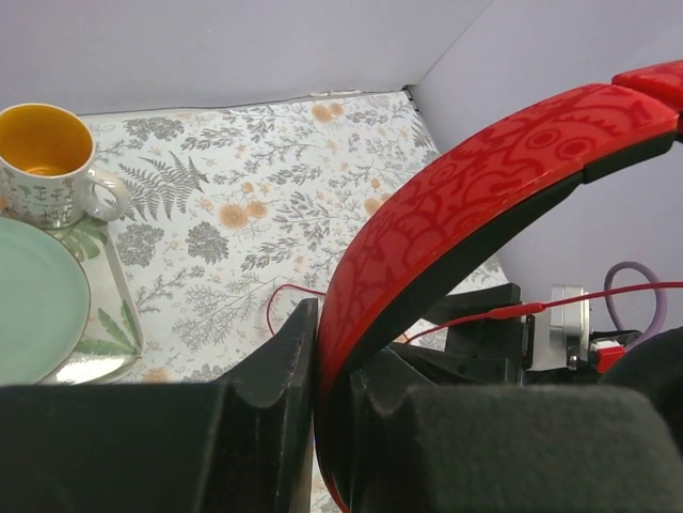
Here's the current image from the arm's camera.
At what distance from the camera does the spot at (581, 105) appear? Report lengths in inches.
3.2 inches.
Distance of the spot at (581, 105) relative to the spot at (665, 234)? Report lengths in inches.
30.3 inches.
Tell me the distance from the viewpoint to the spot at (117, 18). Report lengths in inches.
18.5 inches.
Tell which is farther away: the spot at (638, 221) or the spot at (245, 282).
The spot at (638, 221).
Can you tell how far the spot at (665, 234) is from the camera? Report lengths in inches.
26.5 inches.
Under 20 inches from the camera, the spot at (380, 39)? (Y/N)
N.
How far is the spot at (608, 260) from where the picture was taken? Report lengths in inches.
29.4 inches.
